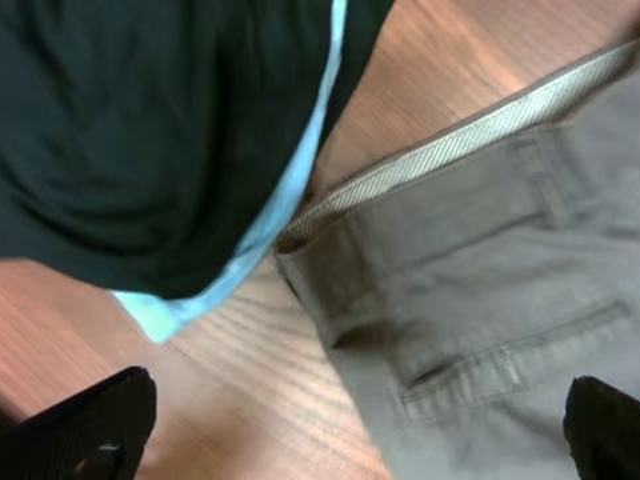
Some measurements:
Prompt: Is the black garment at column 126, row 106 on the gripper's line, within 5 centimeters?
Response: no

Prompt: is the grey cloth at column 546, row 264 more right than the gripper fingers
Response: yes

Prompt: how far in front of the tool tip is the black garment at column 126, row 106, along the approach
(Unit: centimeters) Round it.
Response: 14 centimeters

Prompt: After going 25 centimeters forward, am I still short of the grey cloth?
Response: no

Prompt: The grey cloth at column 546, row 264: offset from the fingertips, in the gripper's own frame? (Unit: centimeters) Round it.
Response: right: 10 centimeters, down: 4 centimeters, forward: 13 centimeters

